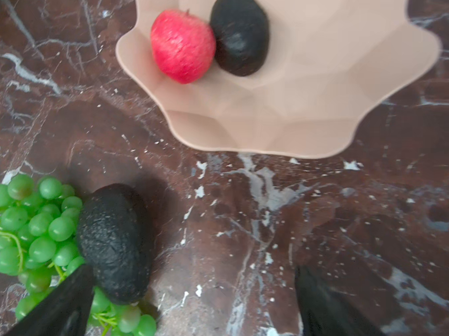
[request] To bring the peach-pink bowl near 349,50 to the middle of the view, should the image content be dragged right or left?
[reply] left
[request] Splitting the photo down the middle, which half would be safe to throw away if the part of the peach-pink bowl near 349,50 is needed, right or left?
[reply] left
